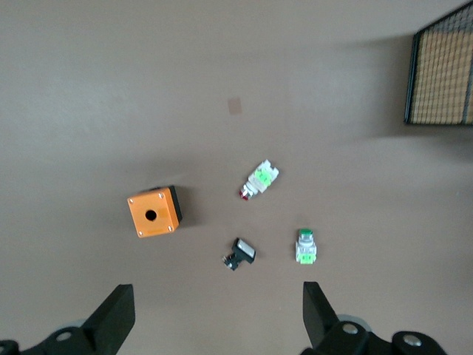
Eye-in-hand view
How far to go forward till I'm level with the orange box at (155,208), in millimetres? Digits only.
358

left/right distance from the fingertips to the orange box
[millimetres] Digits only. Positive means left.
142

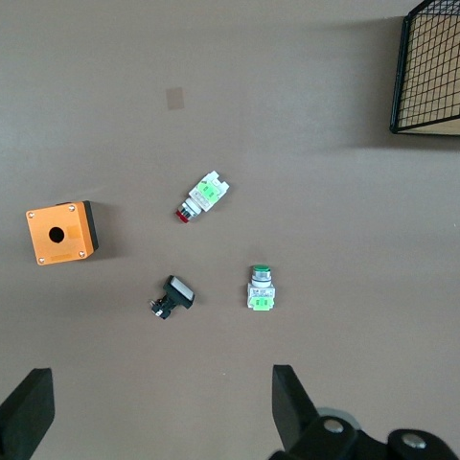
How far to go forward till I'm level with the orange box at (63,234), in millimetres? Digits only.
351

left/right distance from the fingertips to the orange box
[millimetres] Digits only. Positive means left.
163

